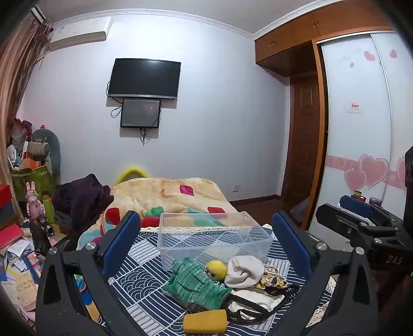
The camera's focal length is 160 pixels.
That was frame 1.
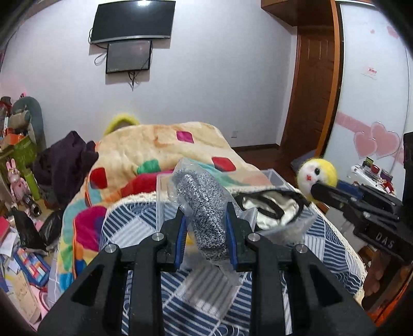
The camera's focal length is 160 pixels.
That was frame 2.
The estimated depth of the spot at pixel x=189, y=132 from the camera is 81.1 cm.
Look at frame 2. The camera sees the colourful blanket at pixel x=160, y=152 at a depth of 64.1 cm.
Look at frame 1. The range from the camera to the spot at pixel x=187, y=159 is 174.6 cm.
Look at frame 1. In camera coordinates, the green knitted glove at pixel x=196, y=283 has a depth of 20.2 cm.
